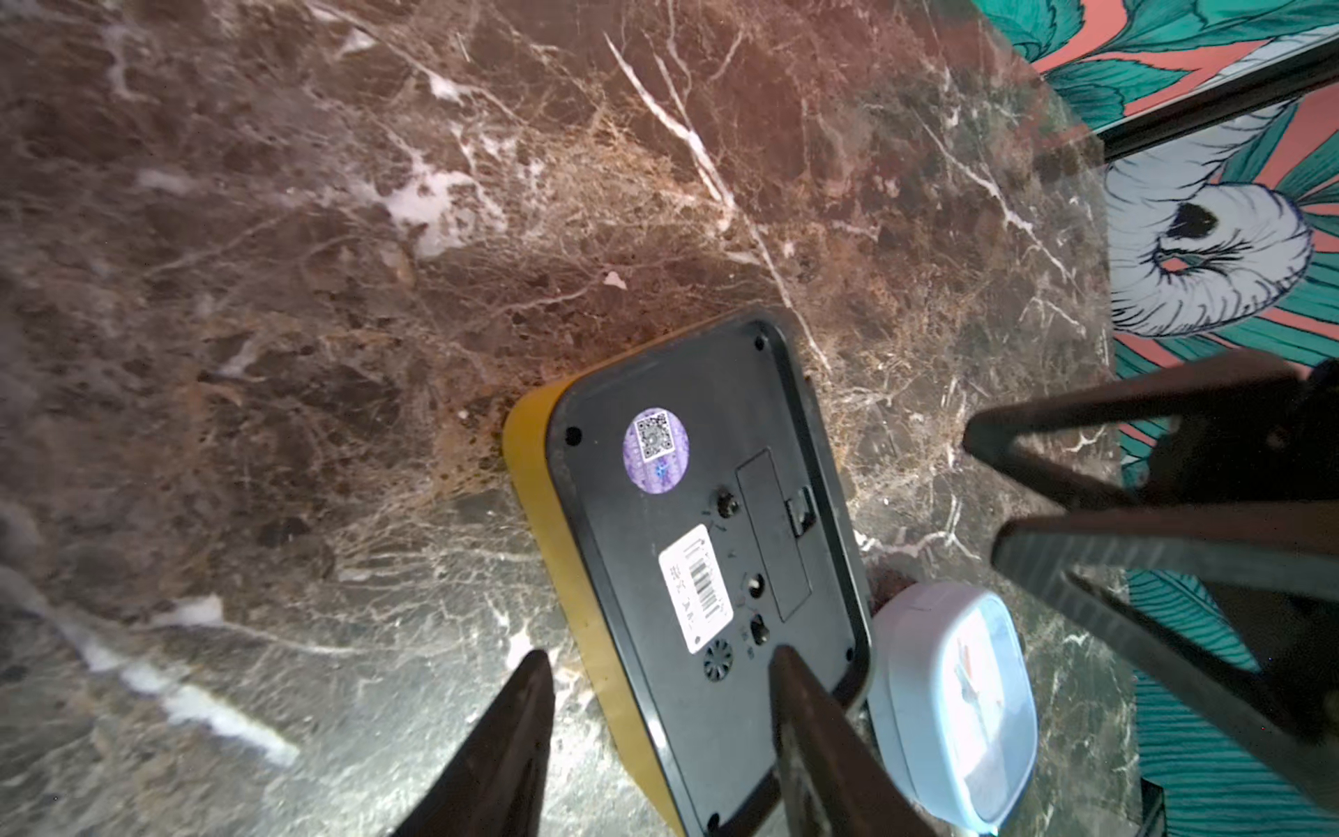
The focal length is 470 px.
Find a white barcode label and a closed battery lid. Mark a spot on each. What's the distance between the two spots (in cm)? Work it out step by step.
White barcode label: pixel (702, 587), depth ≈ 14.5 cm
Closed battery lid: pixel (772, 535), depth ≈ 16.3 cm
Offset in the image plane ≈ 2.8 cm
Depth offset = 16.3 - 14.5 = 1.8 cm
Distance = √(offset in the image plane² + depth offset²) = √(2.8² + 1.8²) = 3.3 cm
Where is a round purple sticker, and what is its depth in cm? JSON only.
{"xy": [657, 448], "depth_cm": 13.8}
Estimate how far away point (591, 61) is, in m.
0.173
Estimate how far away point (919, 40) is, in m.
0.313
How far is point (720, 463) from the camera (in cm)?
15.1
